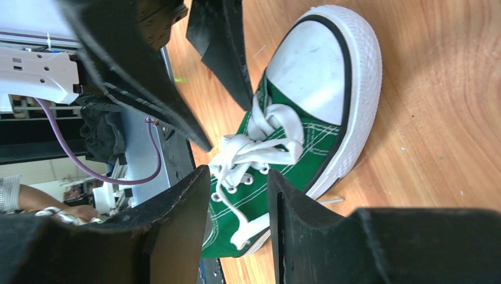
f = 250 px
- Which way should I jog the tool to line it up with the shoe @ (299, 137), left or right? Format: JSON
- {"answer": "right"}
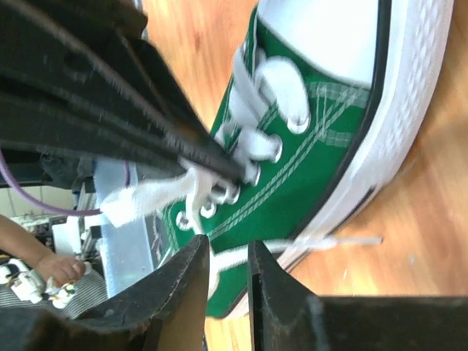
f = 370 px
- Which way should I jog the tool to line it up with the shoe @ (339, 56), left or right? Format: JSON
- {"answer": "right"}
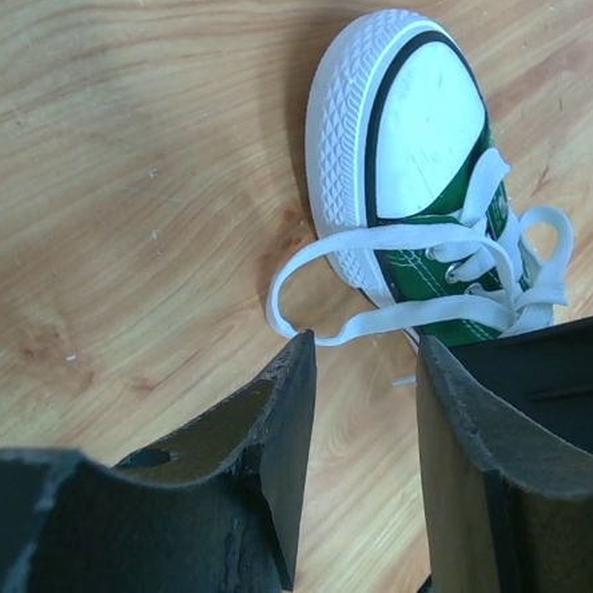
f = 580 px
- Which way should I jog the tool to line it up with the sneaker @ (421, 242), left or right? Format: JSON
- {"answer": "right"}
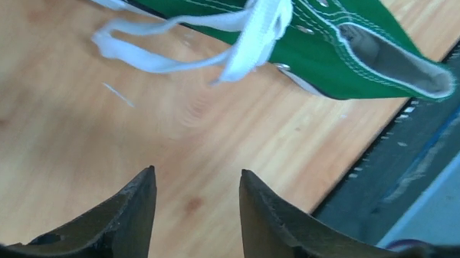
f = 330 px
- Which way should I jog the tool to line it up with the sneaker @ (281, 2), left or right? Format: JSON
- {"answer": "right"}
